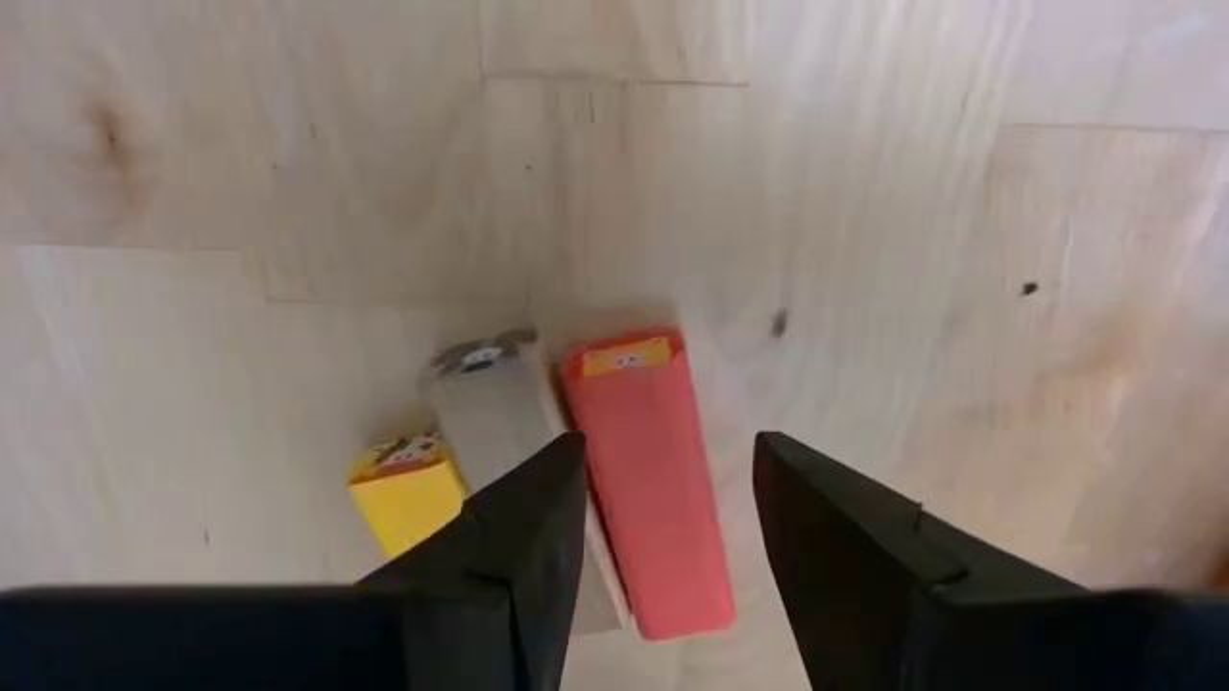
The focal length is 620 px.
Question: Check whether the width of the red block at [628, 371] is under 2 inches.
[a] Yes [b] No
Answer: a

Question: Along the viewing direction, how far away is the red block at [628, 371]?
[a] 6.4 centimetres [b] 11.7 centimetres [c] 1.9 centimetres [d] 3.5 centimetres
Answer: b

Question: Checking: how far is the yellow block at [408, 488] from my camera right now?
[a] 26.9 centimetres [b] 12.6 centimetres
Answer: b

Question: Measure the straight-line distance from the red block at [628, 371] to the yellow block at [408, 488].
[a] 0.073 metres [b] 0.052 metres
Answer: b

